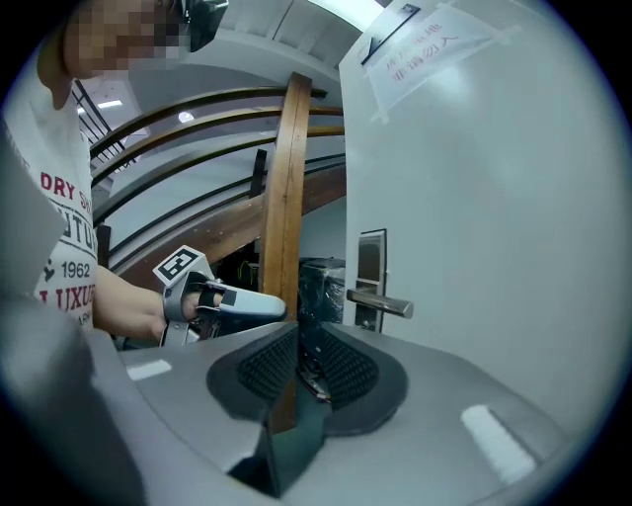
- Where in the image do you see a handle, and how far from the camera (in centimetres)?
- 380,304, 19.7 centimetres
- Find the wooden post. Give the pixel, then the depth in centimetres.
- 287,198, 65.5 centimetres
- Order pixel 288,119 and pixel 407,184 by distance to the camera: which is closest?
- pixel 407,184
